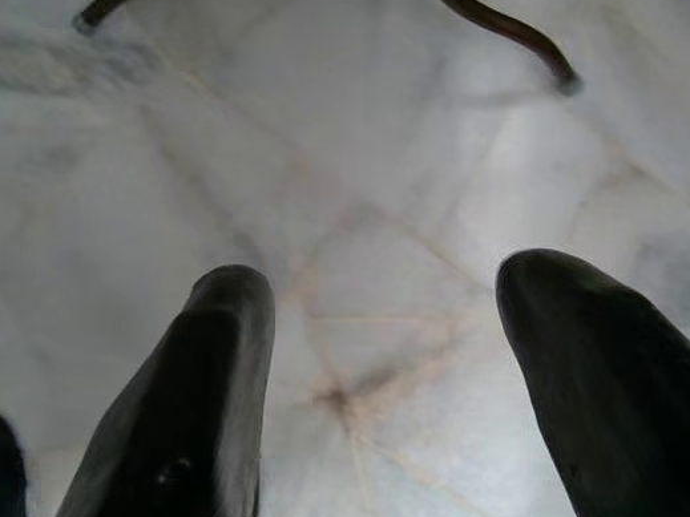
Checking: how far is the spot at 250,193 from the floor at 331,188? Roughly is fine. Answer in a sentence. A string stretched from the spot at 250,193 to the floor at 331,188 would measure 100 millimeters.
How far is the spot at 391,311 from where the picture was taken? Roughly is fine. Tell me briefly. The depth at the spot at 391,311 is 657 millimeters.
Distance of the spot at 371,457 from the lens? Roughly is fine. Answer in a sentence. The z-distance from the camera to the spot at 371,457 is 635 millimeters.
